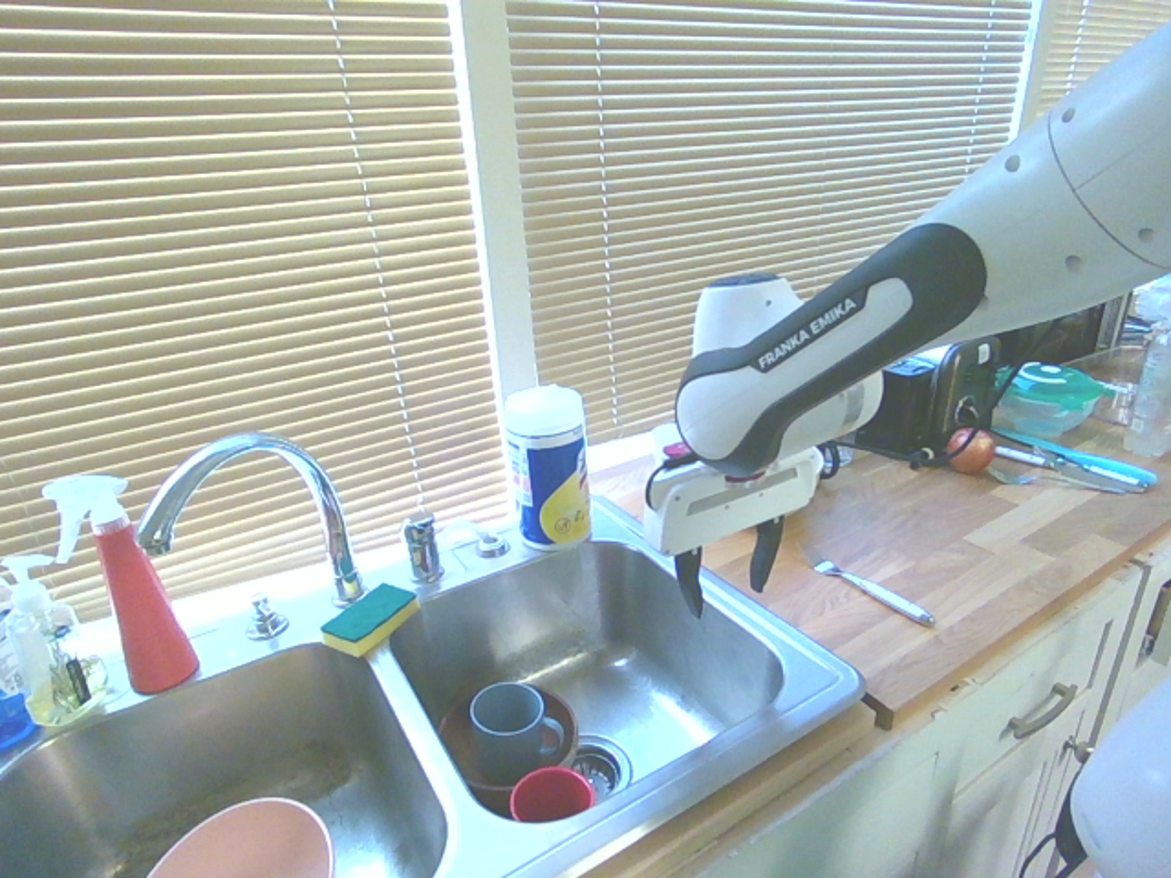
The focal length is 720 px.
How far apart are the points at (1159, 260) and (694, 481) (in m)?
0.388
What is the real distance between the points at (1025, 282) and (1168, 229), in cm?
6.3
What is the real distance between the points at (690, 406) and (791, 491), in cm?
25.4
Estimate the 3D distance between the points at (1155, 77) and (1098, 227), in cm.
6.8
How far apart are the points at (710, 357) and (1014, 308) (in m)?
0.203
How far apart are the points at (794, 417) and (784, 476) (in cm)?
25.1
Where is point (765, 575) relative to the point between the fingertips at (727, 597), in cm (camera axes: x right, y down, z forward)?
4.2, -2.4, 0.1
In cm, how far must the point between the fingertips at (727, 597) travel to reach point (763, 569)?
5.0
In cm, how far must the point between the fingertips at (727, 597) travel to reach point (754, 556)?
5.4
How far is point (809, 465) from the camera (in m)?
0.744
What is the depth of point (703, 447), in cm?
54.9
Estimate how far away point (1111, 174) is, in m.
0.350
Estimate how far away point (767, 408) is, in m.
0.502
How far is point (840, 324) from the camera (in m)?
0.448
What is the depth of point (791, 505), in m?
0.758
